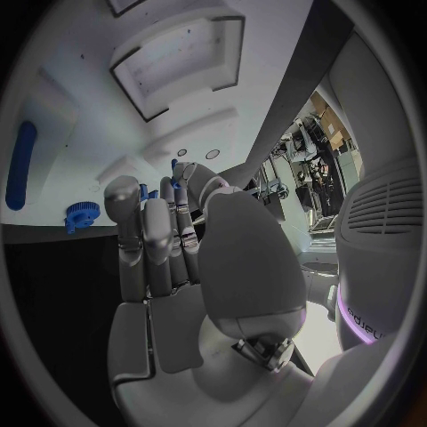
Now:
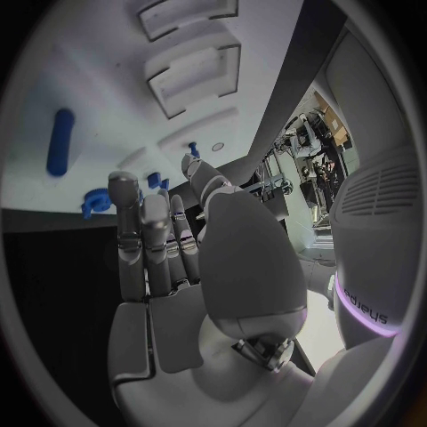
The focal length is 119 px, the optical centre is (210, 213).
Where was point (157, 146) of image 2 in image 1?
[140, 155]
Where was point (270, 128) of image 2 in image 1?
[271, 133]
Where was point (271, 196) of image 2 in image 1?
[267, 201]
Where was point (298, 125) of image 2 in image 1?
[294, 130]
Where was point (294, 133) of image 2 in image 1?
[289, 138]
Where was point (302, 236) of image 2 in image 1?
[298, 239]
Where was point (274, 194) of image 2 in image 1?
[270, 199]
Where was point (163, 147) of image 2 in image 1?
[147, 156]
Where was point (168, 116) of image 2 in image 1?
[146, 118]
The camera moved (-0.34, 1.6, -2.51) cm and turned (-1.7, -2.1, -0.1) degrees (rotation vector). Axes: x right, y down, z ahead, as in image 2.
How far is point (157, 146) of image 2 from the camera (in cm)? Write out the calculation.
Match in image 1: (140, 155)
Lens distortion: too large to triangulate
Depth by eye ≈ 13.9 cm
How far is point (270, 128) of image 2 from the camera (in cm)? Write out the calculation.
Match in image 1: (271, 133)
Lens distortion: too large to triangulate
Depth by eye ≈ 20.7 cm
